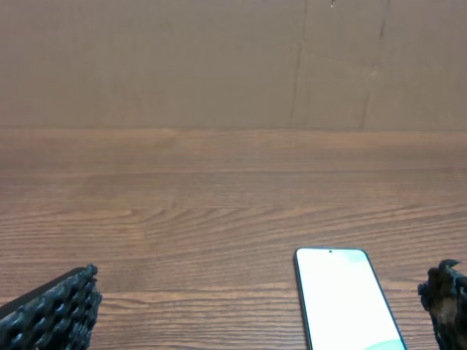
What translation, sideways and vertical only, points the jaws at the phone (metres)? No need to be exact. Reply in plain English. Aiming the tool tip at the phone without moving forward requires 0.08 m right and 0.16 m down.
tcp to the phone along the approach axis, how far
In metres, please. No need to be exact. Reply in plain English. The remaining forward travel before the fingers are even with the phone is 0.12 m.
